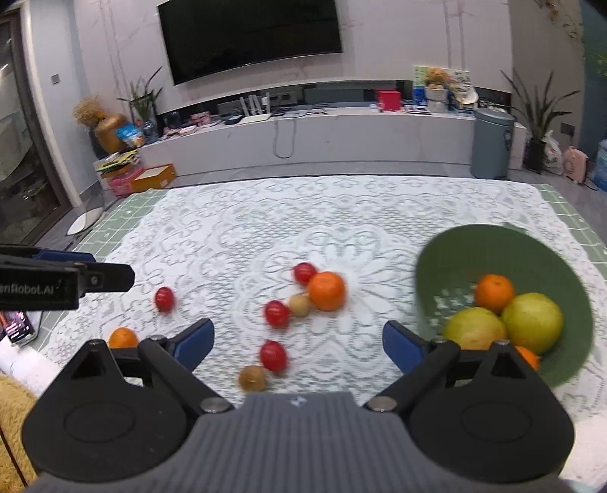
Q1. Report the depth value at the spot at (377, 229). (in metres) Just the number.
A1. 0.429

Q2. Report the depth value at the spot at (437, 98). (in metres) Just the number.
A2. 1.438

Q3. Report the depth value at the spot at (505, 333). (in metres) Just the number.
A3. 0.203

Q4. Report the depth value at the spot at (230, 217). (in metres) Just the number.
A4. 0.524

Q5. Report the depth value at the spot at (424, 249). (in metres) Just the number.
A5. 0.255

Q6. Report the depth value at the spot at (312, 51). (in metres) Just the number.
A6. 1.439

Q7. From where this photo was taken, how far away is the spot at (250, 339)? (in metres) Just the number.
A7. 0.303

